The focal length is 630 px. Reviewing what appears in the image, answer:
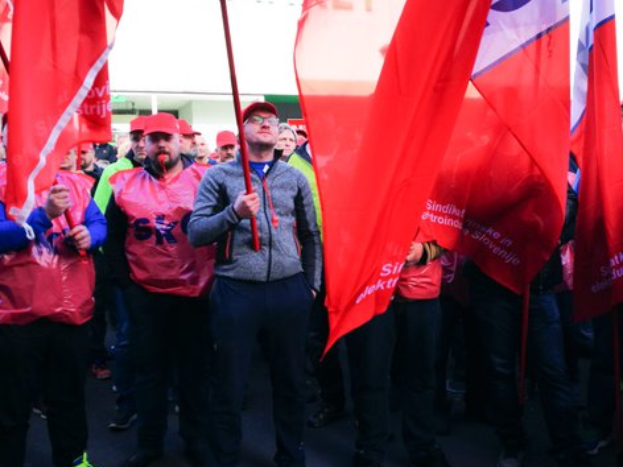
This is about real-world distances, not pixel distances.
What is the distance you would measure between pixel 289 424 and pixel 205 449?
26.9 inches

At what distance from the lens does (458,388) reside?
515 cm

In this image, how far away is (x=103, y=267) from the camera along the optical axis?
18.2 feet

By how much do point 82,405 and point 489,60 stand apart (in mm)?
2812

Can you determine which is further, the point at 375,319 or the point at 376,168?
the point at 375,319

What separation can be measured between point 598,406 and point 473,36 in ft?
9.01

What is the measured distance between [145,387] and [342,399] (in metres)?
1.55

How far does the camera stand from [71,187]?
3432 millimetres

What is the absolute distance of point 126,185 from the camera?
3871mm

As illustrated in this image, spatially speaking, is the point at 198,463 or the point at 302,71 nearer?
the point at 302,71

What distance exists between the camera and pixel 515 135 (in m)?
2.73

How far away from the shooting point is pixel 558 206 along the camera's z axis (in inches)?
114

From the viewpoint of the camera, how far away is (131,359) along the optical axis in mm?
4592

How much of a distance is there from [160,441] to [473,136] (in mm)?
2628

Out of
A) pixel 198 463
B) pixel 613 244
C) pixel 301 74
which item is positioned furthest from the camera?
pixel 198 463

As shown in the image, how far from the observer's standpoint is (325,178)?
7.05 feet

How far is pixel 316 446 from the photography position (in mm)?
4246

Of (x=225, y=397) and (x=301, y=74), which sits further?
(x=225, y=397)

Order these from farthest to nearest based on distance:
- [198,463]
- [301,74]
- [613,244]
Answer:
1. [198,463]
2. [613,244]
3. [301,74]

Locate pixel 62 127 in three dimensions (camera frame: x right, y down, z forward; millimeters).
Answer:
(-1021, -438, 2611)

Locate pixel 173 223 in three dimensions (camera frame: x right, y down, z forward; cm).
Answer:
(-83, -6, 380)

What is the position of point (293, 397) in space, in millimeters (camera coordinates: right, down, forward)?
(-96, 910, 3527)

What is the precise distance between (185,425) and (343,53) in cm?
275
